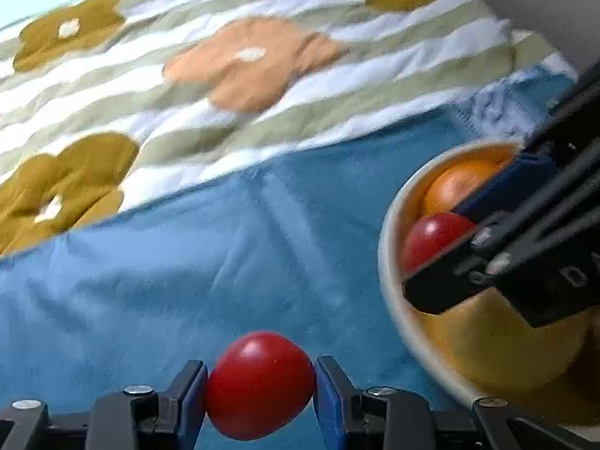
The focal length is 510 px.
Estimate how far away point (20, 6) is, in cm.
125.5
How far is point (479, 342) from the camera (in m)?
0.201
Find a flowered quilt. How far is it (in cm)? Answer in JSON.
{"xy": [131, 95], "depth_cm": 77.6}
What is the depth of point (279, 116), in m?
0.721
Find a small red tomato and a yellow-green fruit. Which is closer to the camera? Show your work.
Small red tomato: at (261, 381), depth ≈ 13.7 cm
Yellow-green fruit: at (492, 345), depth ≈ 19.7 cm
Depths: 13.7 < 19.7
Closer to the camera: small red tomato
